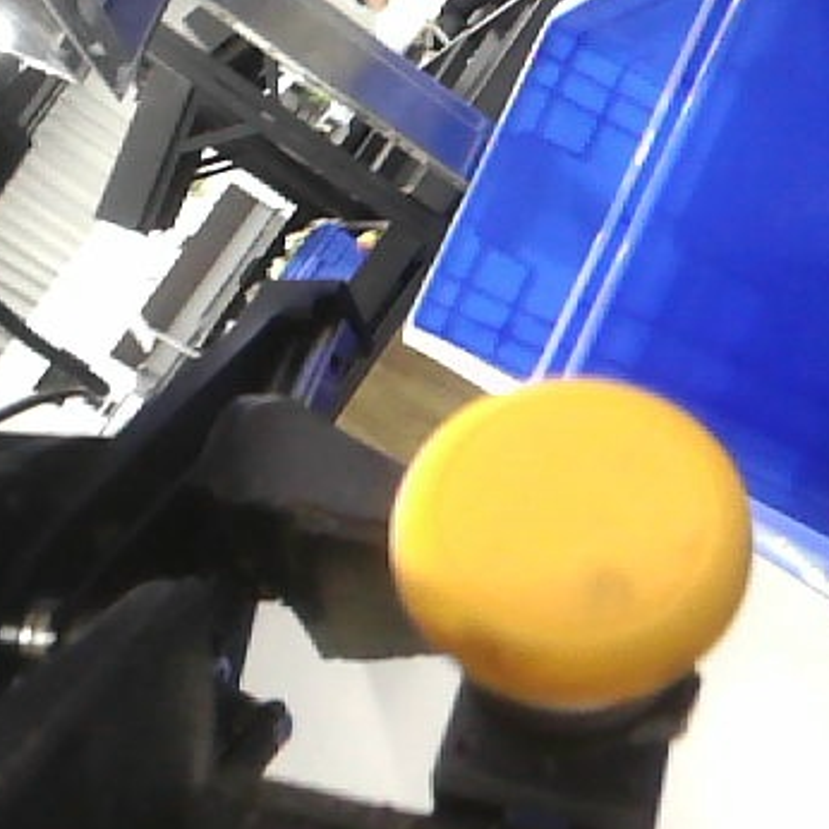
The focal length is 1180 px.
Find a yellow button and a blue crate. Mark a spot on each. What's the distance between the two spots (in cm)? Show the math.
Yellow button: pixel (573, 518), depth ≈ 12.2 cm
Blue crate: pixel (616, 58), depth ≈ 102.6 cm
Difference in the image plane ≈ 26.5 cm
Depth difference = 102.6 - 12.2 = 90.4 cm
Total distance = sqrt(difference in the image plane^2 + depth difference^2) = sqrt(26.5^2 + 90.4^2) = 94.2 cm
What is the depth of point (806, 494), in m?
0.621
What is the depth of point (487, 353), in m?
1.030
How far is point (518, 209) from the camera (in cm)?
103.1
